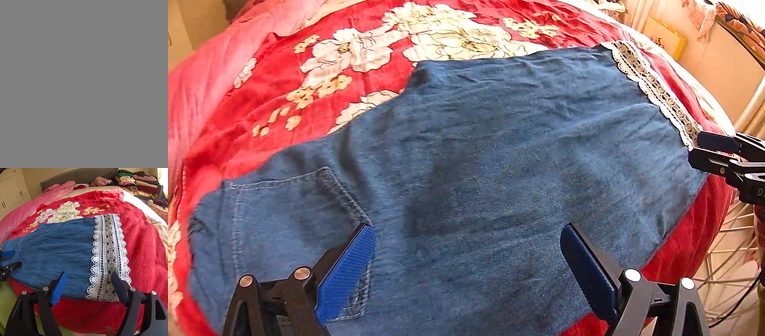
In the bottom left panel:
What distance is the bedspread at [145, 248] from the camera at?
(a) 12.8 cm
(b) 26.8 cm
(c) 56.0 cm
a
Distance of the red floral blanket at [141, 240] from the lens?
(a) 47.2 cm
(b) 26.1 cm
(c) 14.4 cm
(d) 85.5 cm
c
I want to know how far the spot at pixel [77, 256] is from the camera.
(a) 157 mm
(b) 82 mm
a
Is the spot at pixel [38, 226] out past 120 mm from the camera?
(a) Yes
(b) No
a
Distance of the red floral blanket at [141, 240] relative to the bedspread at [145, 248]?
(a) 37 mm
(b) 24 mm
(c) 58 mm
b
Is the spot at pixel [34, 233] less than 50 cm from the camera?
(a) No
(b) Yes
b
